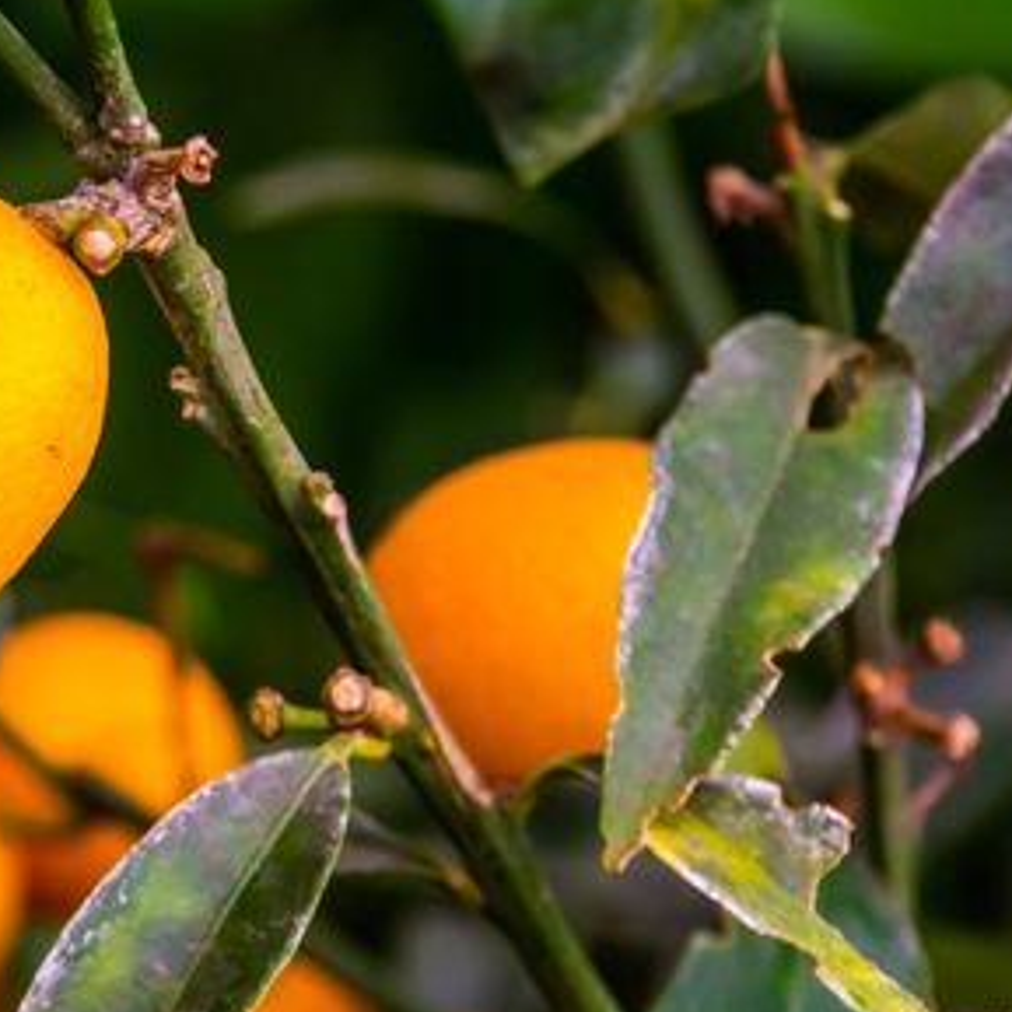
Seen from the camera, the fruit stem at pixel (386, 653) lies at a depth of 12.1 in.
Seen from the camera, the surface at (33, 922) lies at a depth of 17.2 in.
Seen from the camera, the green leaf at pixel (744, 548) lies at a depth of 11.9 in.
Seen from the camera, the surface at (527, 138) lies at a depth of 12.8 in.
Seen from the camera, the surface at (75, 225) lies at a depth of 11.5 in.
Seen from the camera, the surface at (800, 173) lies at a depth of 13.3 in.
